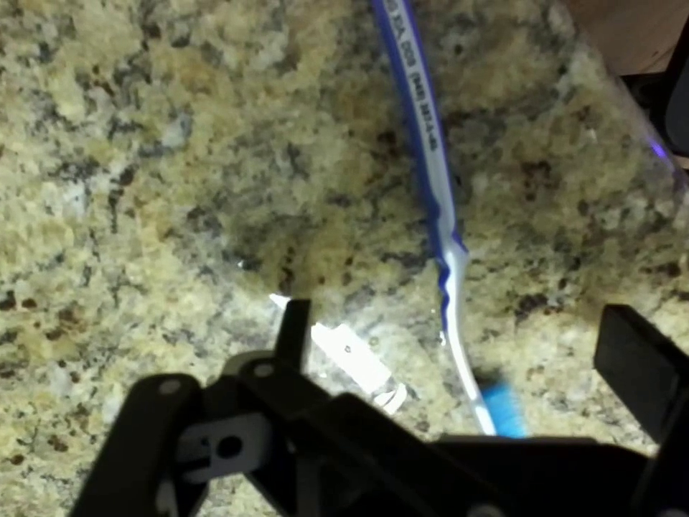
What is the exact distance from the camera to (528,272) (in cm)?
16.2

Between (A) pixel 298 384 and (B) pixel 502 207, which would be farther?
(B) pixel 502 207

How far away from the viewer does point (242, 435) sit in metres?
0.11

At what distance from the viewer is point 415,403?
0.17 meters

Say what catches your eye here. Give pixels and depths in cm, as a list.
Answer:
- handle [429,136]: 14.6 cm

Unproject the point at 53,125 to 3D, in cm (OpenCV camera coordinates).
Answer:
(-8.3, -3.8, 15.3)

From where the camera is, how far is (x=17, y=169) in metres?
0.16

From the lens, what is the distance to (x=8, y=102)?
0.15m

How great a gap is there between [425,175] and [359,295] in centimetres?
4.3

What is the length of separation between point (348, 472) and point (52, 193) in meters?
0.13

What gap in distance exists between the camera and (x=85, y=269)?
0.17m

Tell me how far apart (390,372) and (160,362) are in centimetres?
7.5

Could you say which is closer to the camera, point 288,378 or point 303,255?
point 288,378

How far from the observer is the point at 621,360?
5.67 inches

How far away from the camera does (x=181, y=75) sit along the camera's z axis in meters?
0.15

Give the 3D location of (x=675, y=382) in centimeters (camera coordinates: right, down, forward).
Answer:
(7.8, 2.9, 12.1)

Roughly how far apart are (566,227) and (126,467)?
132mm

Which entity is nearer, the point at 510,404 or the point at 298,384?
the point at 298,384
